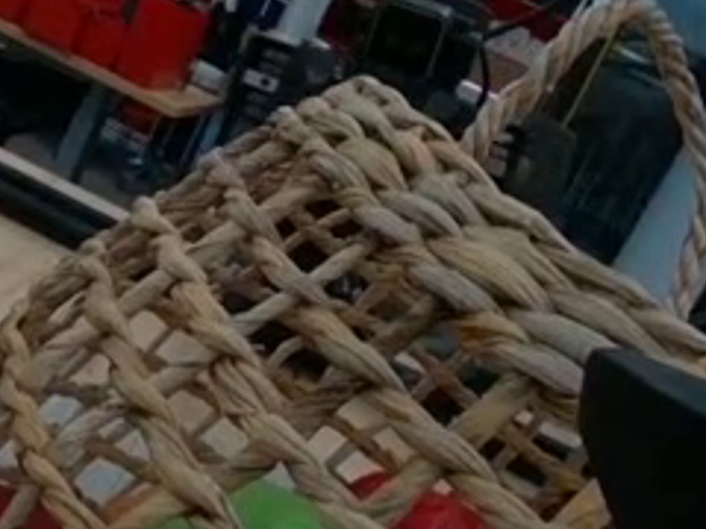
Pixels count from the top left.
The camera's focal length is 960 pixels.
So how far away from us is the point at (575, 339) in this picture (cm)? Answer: 19.2 centimeters.
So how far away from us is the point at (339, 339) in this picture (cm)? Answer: 18.8 centimeters.
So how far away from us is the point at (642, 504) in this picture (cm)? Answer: 10.3 centimeters.
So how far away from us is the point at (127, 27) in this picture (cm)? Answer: 229.9 centimeters.
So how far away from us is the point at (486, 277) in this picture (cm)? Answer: 20.1 centimeters.
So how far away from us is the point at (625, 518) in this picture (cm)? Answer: 10.6 centimeters.
